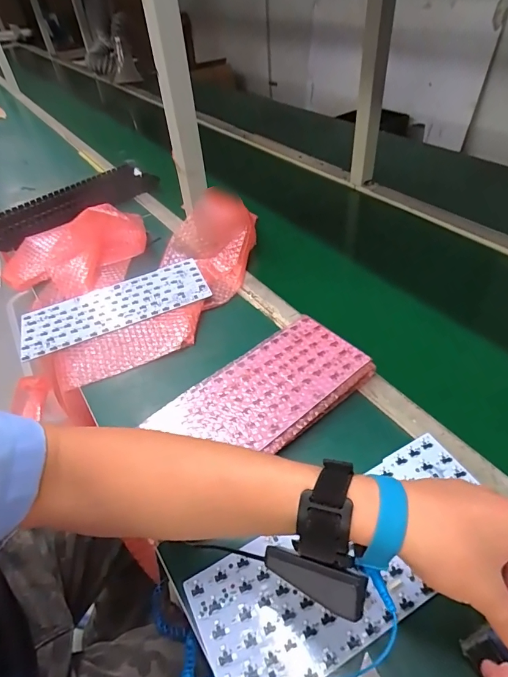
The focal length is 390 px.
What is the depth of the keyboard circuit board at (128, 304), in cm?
67.1
